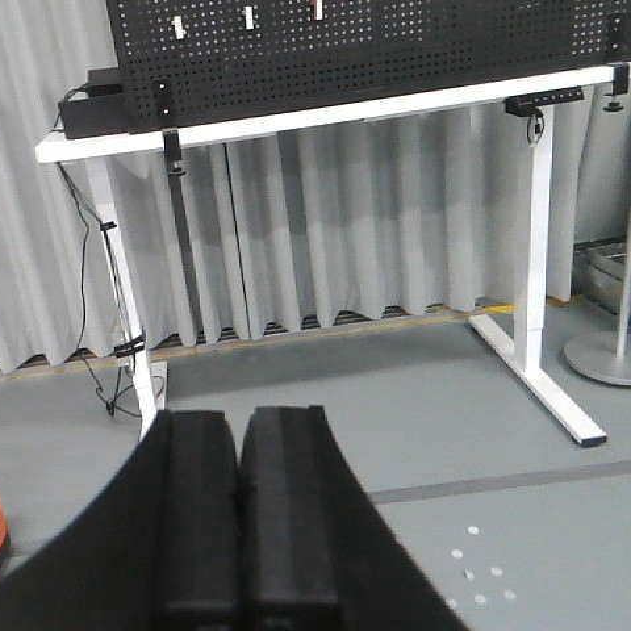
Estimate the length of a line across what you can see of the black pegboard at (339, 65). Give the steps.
Physical size ≈ 89.2 cm
Edges: (120, 65), (589, 65)
Apparent size = 589 - 120 = 469 px
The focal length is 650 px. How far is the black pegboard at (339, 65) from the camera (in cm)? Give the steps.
Distance from the camera = focal length * physical size / apparent size = 650 * 89.2 / 469 = 123.6 cm
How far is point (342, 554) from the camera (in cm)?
8.1
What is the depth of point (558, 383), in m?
1.744
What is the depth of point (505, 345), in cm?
193.0
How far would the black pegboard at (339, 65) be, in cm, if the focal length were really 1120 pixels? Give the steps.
Distance from the camera = focal length * physical size / apparent size = 1120 * 89.2 / 469 = 213.0 cm
